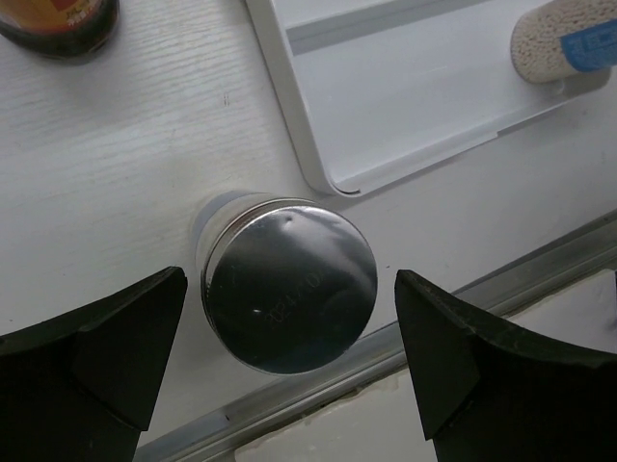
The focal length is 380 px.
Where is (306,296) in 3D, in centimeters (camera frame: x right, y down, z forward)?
(0.2, 2.0, 11.9)

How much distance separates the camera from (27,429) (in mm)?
69

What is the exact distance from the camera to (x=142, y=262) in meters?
0.245

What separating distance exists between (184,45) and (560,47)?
26.3 centimetres

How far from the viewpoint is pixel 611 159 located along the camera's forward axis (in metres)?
0.372

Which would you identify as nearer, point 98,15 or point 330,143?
point 98,15

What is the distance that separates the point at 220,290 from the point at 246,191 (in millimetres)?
154

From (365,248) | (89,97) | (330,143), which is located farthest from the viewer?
(330,143)

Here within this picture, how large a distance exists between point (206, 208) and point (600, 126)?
0.377 m

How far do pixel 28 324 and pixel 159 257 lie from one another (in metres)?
0.086

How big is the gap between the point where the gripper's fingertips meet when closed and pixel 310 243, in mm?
35

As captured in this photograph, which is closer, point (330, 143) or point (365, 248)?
point (365, 248)

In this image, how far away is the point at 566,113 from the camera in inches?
13.55

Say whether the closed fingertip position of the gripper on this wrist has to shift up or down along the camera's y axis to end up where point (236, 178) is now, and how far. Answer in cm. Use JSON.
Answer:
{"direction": "up", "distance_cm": 5.5}

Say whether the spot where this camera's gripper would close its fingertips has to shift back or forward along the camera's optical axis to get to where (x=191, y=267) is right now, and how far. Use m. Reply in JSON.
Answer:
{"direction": "forward", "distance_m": 0.107}

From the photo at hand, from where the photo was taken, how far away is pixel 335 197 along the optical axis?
282 mm

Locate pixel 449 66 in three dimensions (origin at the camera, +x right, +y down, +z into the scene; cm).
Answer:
(11.6, -13.1, 29.3)

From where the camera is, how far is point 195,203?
25.1 centimetres

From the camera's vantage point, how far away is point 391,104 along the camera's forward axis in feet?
0.923

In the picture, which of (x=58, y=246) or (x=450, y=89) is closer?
(x=58, y=246)

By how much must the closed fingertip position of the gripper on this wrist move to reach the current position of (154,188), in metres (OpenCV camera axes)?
(-0.088, -0.047, 0.092)

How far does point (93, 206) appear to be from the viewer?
0.759ft

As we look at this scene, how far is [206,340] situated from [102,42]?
19.7 centimetres

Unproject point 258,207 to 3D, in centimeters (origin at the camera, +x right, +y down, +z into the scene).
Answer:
(-1.3, -0.9, 12.0)

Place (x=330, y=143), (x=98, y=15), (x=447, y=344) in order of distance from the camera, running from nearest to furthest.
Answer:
(x=447, y=344) < (x=98, y=15) < (x=330, y=143)

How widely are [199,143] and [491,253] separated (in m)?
0.267

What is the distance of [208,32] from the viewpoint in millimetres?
239
